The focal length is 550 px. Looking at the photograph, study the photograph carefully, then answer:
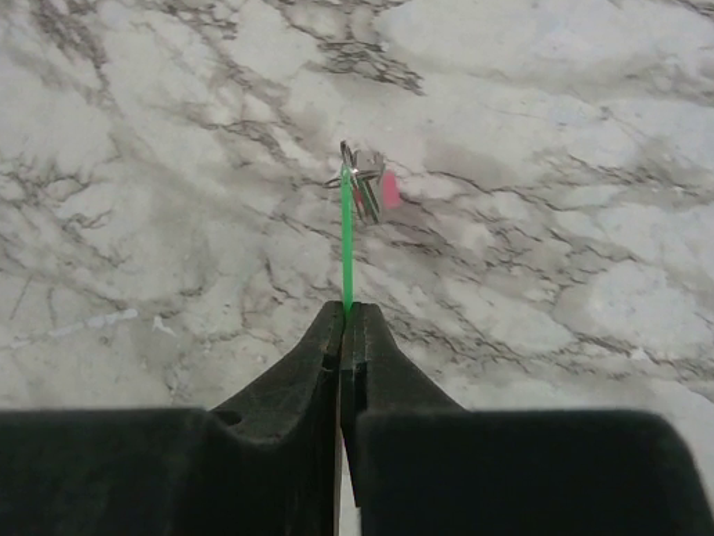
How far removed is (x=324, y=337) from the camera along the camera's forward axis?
4.51 inches

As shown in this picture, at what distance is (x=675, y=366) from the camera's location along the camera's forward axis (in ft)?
0.94

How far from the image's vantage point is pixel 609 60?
0.29 metres

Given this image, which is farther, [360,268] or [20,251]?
[20,251]

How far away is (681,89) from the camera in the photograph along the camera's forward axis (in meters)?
0.29

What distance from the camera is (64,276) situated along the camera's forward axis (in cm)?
35.0

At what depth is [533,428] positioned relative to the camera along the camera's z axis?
3.5 centimetres

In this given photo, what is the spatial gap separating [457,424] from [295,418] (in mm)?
43

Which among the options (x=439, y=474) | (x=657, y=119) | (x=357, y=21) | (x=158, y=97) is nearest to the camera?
(x=439, y=474)

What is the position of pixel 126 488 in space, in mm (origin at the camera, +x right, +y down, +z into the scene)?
(-14, 13, 33)

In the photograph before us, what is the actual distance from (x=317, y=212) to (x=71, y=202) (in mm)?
162

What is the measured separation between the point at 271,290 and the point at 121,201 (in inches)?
4.48

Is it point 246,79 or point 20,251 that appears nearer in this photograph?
point 246,79

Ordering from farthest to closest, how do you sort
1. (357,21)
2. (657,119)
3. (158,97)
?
(158,97) → (357,21) → (657,119)

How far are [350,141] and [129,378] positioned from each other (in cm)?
19.8

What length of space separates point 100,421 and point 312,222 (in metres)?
0.29

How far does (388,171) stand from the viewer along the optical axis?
31.5 centimetres

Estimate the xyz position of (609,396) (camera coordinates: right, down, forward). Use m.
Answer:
(0.137, 0.070, 0.292)

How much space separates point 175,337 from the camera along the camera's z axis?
1.103 feet

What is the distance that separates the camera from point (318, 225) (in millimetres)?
322

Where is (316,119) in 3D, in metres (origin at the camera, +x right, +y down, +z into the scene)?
(-0.024, -0.089, 0.323)

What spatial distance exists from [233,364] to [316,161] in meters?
0.13

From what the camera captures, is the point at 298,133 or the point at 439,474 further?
the point at 298,133
